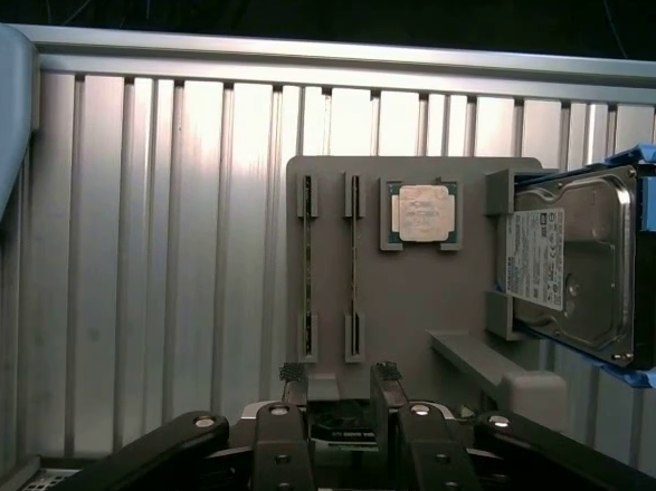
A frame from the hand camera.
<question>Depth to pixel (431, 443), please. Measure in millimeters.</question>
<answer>87</answer>
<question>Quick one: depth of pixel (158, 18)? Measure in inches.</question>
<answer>44.8</answer>
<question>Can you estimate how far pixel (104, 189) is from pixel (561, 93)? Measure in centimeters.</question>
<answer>38.3</answer>
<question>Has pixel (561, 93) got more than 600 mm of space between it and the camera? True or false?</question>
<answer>False.</answer>
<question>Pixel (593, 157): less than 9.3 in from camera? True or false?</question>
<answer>False.</answer>
